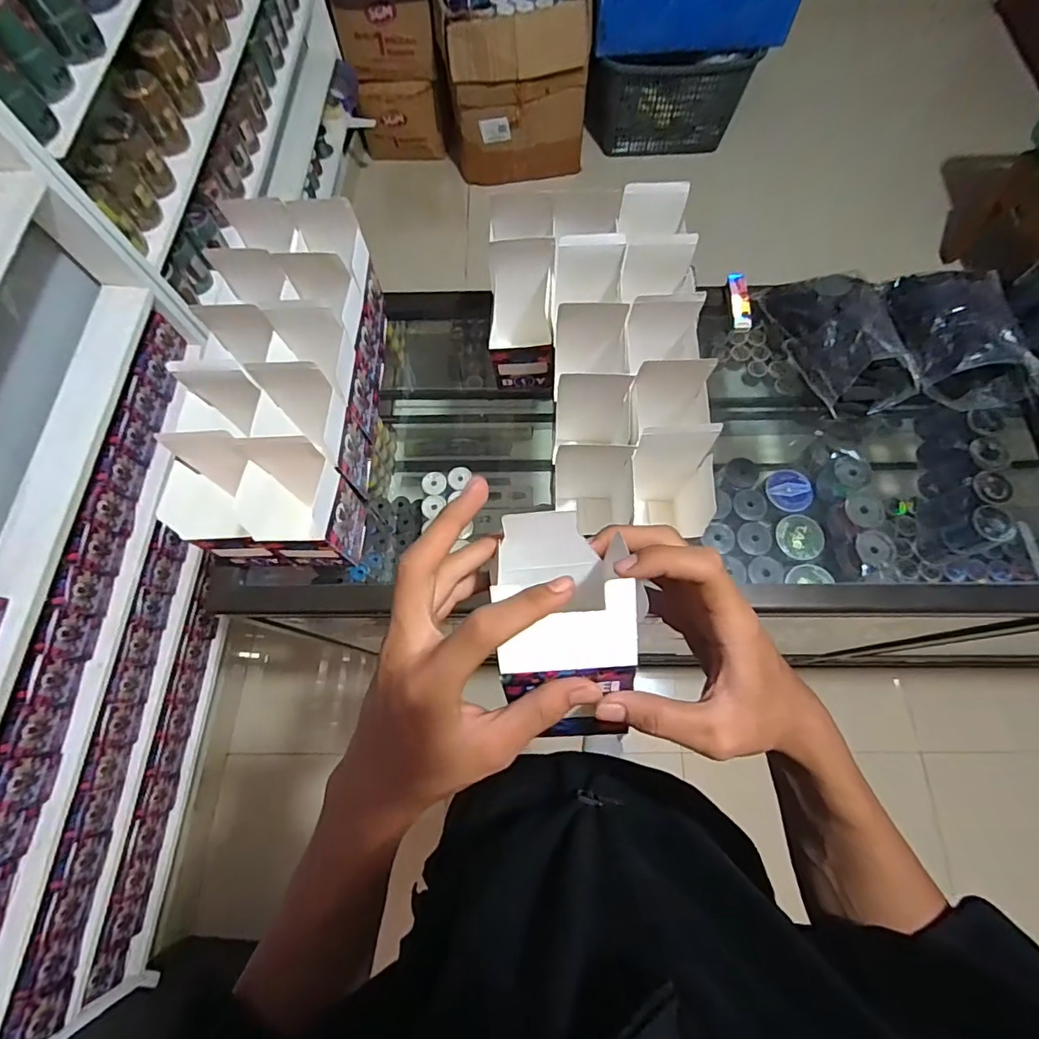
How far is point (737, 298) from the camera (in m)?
0.664
